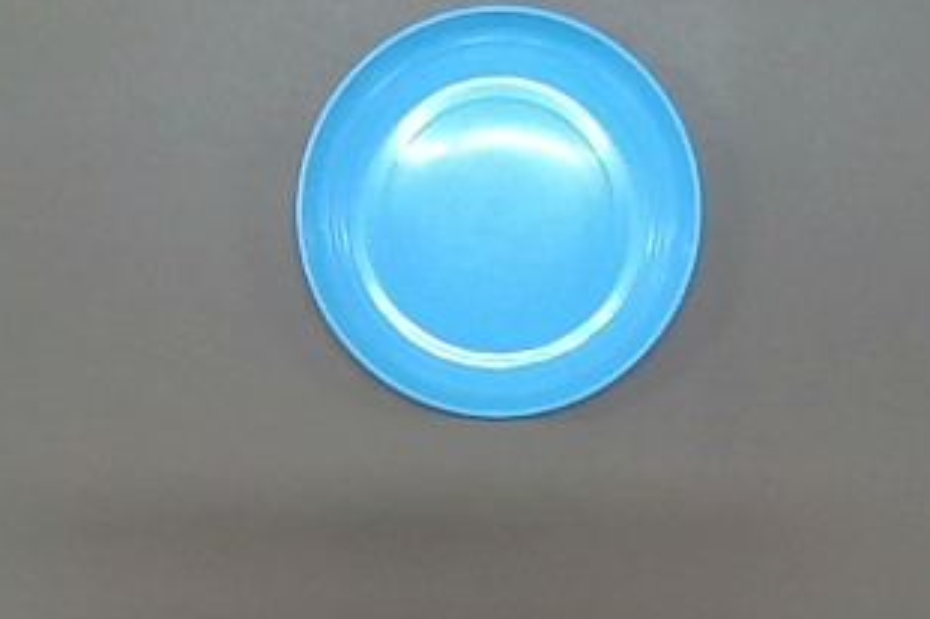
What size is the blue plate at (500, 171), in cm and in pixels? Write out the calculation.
True size ~ 19.8 cm
Edge pixels: (499, 7), (499, 417)
Apparent size = 417 - 7 = 410 px
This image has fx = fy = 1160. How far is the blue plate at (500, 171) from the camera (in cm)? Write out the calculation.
Depth = focal length * true size / apparent size = 1160 * 19.8 / 410 = 56.0 cm
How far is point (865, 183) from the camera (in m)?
0.586
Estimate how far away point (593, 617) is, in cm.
63.0
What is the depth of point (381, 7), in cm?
57.2
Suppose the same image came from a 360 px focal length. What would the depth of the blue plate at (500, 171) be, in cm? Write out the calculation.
Depth = focal length * true size / apparent size = 360 * 19.8 / 410 = 17.4 cm
